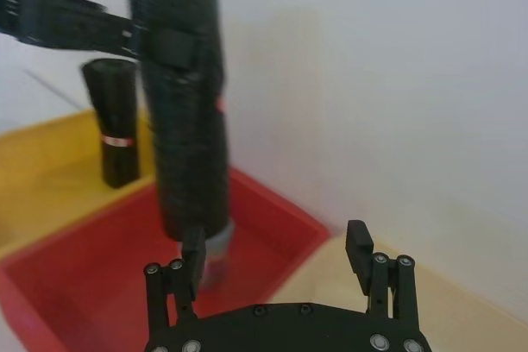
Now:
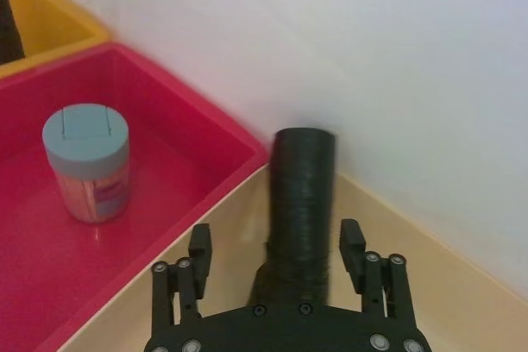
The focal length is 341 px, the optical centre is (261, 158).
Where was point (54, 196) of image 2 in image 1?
hidden
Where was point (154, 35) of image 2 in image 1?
[236, 154]
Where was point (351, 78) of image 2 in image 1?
[387, 179]
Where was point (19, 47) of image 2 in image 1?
[138, 167]
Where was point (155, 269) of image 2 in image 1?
on the gripper
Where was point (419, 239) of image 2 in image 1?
[459, 301]
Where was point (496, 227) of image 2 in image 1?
[521, 289]
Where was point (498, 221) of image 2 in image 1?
[521, 283]
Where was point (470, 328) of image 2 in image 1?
out of view
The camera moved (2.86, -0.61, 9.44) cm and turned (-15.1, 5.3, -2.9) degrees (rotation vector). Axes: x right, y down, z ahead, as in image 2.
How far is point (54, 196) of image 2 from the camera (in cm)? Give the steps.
In image 1: hidden, so can't triangulate
Depth ≈ 25.6 cm
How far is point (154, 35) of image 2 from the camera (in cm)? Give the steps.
In image 1: (236, 154)
Lens distortion: small
With the camera's turn undone = (236, 154) rotated by (15.1, -5.3, 2.9) degrees = (205, 59)
Disparity in x = 205 - 154 = 51 px
Pixels from centre = 205 - 261 = -56 px
Depth = (focal length × move right - pixels from centre × move ahead) / disparity = (341 × 2.86 - (-56) × 9.44) / 51 = (975.26 - (-528.64)) / 51 = 1503.9 / 51 = 29.5 cm
